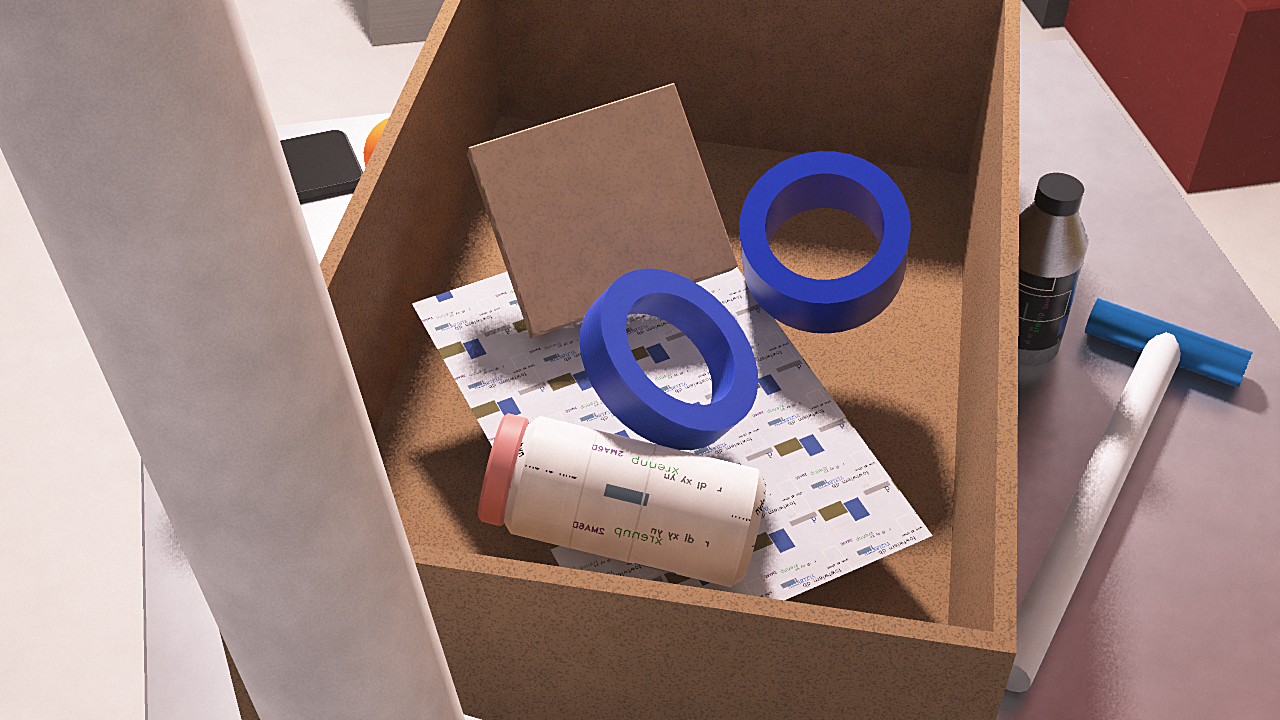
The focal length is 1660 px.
The depth offset of the hammer near (x=1111, y=462) relative to the jar near (x=623, y=498) is 15 centimetres.
Seen from the camera, of the point at (x=201, y=418) and the point at (x=907, y=504) the further one is the point at (x=907, y=504).
Of the point at (x=91, y=505) and the point at (x=572, y=362), the camera is closer to the point at (x=572, y=362).
Weighing the point at (x=36, y=510) against the point at (x=395, y=331) for camera distance, the nearer is the point at (x=395, y=331).
The point at (x=982, y=198) and the hammer near (x=1111, y=462) are 21 centimetres apart.
From the lens, the point at (x=982, y=198) is about 115 centimetres away.
A straight line from the jar near (x=623, y=498) to the point at (x=36, y=510) would be 156 centimetres long.
